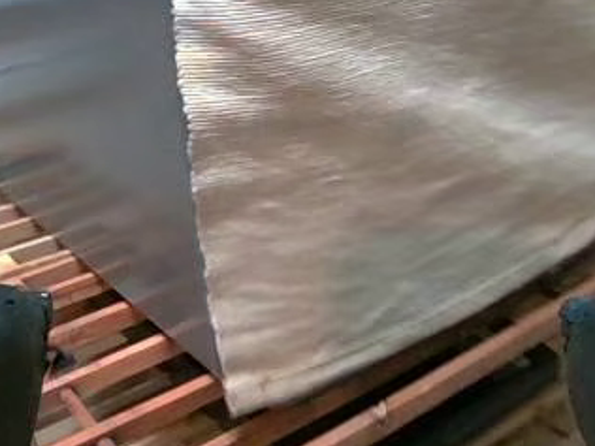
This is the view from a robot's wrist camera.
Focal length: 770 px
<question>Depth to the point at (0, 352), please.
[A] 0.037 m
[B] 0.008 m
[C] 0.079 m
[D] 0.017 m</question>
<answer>[C] 0.079 m</answer>
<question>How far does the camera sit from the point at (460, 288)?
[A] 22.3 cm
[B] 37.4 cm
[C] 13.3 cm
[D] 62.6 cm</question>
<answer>[B] 37.4 cm</answer>
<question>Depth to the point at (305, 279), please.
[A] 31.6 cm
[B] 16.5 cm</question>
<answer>[A] 31.6 cm</answer>
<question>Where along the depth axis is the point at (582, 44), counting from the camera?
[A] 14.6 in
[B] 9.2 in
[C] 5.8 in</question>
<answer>[A] 14.6 in</answer>
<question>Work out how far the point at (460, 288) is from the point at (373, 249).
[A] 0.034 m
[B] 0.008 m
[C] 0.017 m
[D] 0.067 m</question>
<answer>[D] 0.067 m</answer>
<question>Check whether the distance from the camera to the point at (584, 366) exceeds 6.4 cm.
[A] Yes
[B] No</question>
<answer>[A] Yes</answer>
